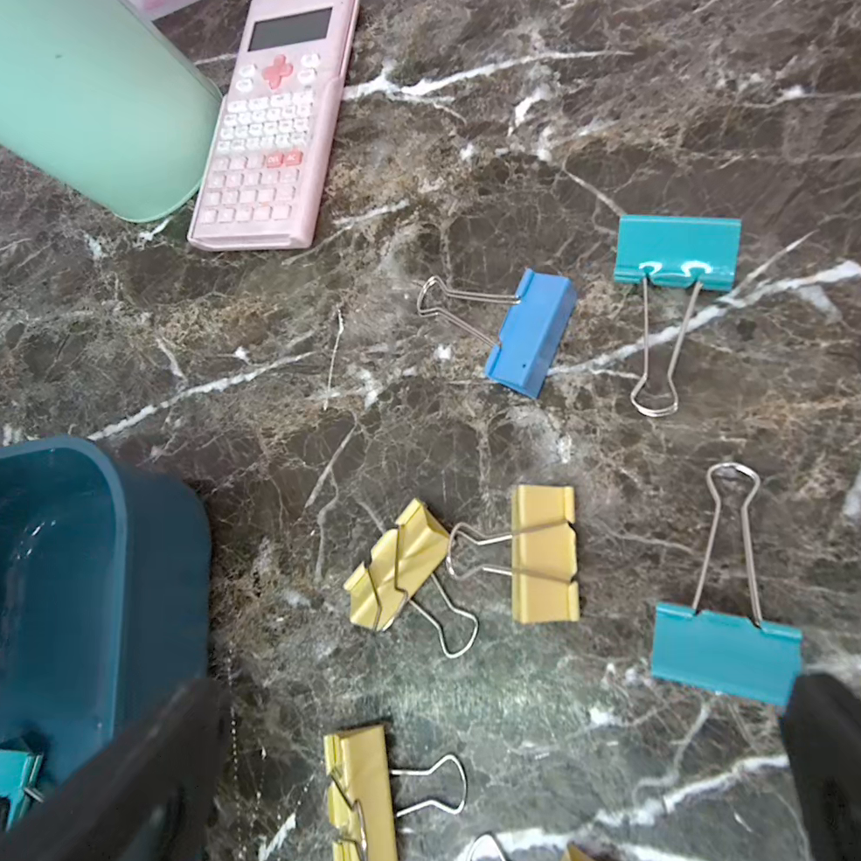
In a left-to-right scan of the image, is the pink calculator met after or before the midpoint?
before
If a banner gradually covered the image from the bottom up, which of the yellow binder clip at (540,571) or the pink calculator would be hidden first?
the yellow binder clip
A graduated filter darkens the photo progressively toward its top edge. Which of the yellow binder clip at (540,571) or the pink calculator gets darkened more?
the pink calculator
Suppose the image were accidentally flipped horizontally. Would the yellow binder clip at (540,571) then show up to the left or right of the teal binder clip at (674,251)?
right
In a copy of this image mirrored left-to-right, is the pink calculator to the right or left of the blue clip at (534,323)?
right
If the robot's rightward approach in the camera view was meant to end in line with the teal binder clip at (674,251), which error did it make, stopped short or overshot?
stopped short
